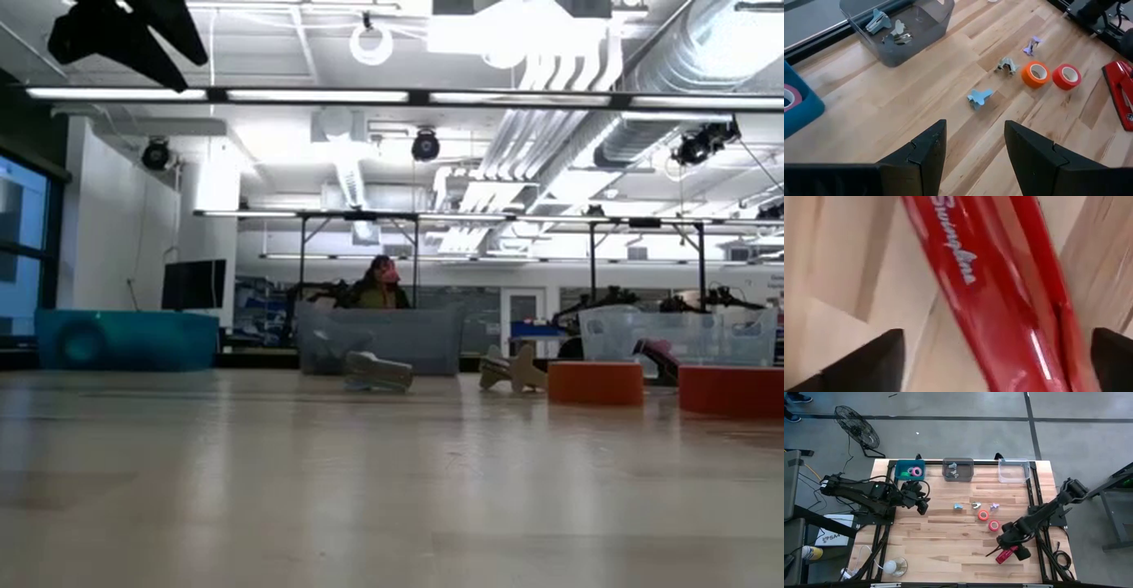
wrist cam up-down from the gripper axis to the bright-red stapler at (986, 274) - up: 2 centimeters
